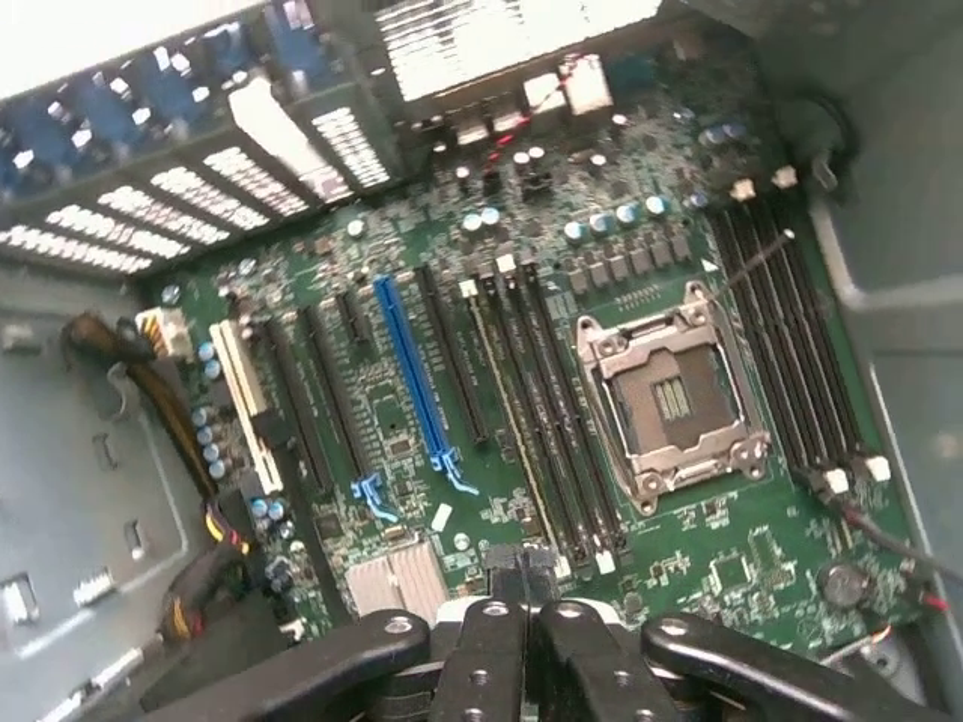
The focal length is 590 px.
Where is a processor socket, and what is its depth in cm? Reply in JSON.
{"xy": [670, 391], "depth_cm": 29.2}
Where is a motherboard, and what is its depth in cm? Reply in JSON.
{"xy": [569, 345], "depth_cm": 29.4}
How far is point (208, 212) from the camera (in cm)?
25.0
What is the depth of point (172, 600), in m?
0.233
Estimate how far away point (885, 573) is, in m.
0.292
